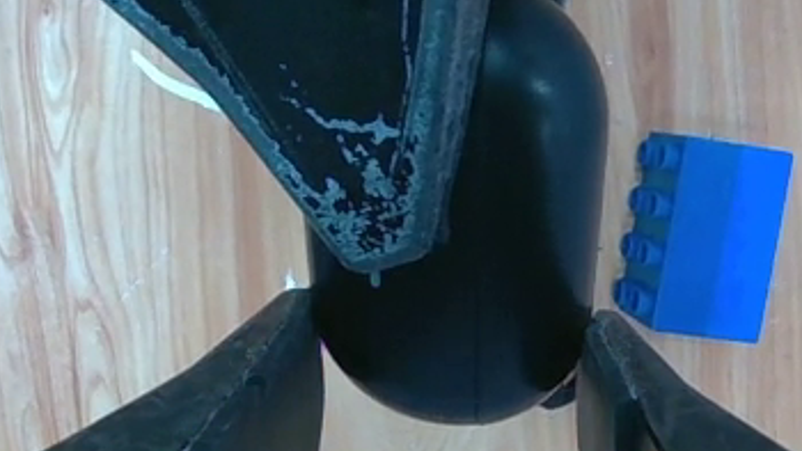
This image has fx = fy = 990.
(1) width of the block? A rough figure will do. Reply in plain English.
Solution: 2 inches wide.
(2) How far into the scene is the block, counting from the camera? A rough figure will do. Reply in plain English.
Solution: It's about 12 inches away.
